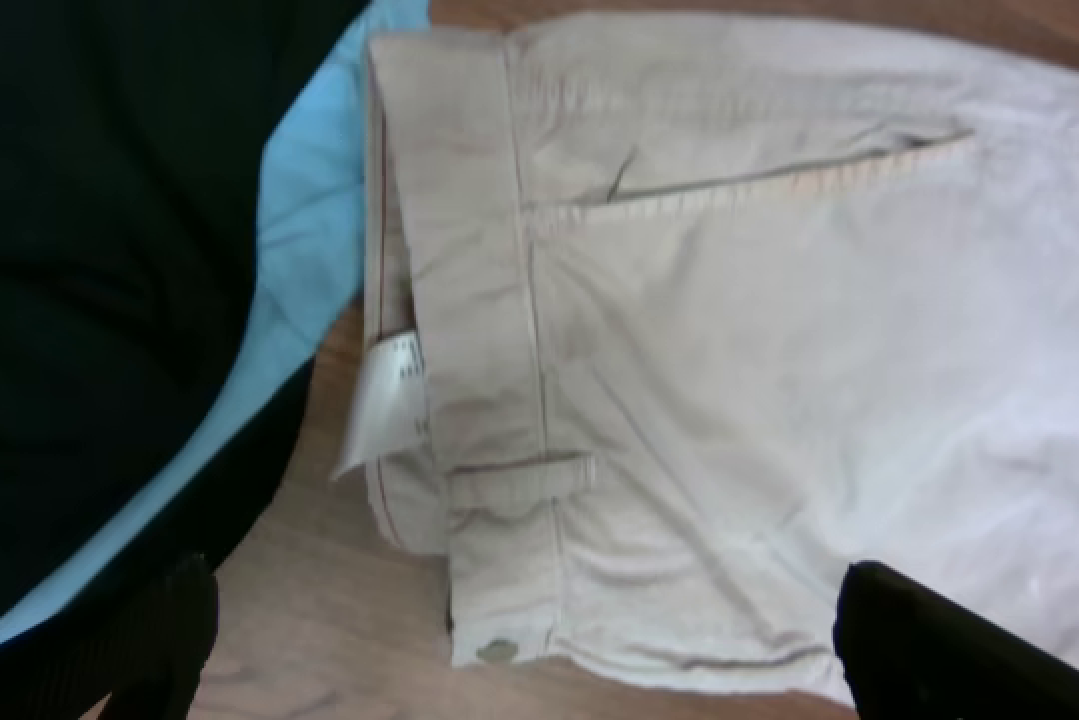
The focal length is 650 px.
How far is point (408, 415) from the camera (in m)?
0.24
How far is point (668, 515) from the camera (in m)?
0.27
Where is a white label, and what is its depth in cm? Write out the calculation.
Pixel: (384, 401)
Edges: (354, 398), (424, 416)
Size in the image = sqrt((424 - 354)^2 + (416 - 398)^2) = 72 px
Physical size: about 2.7 cm
Distance = focal length * physical size / size in the image = 650 * 2.7 / 72 = 24.4 cm
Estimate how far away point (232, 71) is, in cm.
22.7
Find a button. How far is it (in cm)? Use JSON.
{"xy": [496, 653], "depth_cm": 26.8}
